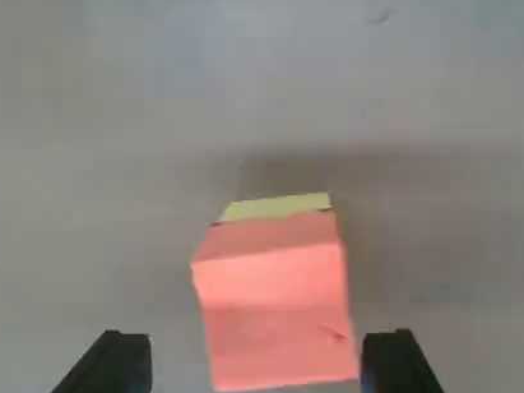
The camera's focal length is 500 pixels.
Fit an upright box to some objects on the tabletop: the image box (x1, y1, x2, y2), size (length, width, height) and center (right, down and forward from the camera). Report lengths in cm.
- pink sticky note block: [191, 212, 358, 392]; [5.9, 5.7, 12.6]; [1.0, 3.5, 25.6] cm

